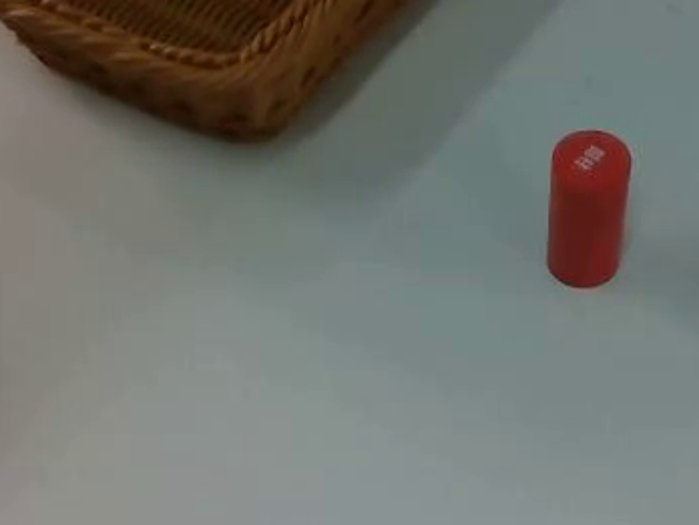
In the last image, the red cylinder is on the right.
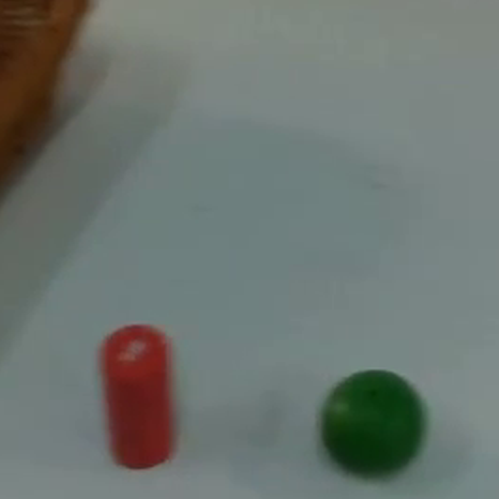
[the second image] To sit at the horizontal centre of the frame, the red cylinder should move right.
